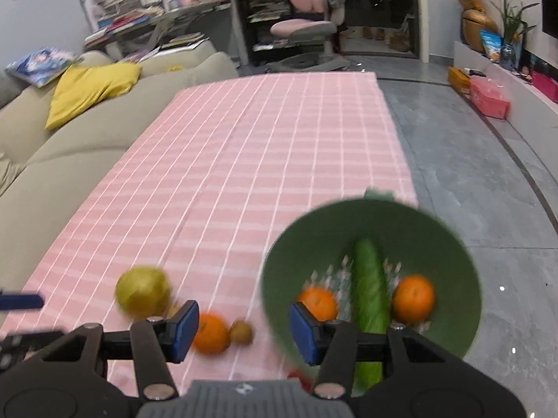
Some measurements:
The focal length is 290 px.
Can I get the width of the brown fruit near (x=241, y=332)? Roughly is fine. 24 millimeters.
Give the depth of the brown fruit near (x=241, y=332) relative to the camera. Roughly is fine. 281 millimeters.
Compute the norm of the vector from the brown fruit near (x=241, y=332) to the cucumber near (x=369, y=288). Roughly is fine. 132 millimeters.
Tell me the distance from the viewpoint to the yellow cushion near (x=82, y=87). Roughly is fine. 1070 millimeters.
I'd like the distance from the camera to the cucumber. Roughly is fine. 256 millimeters.
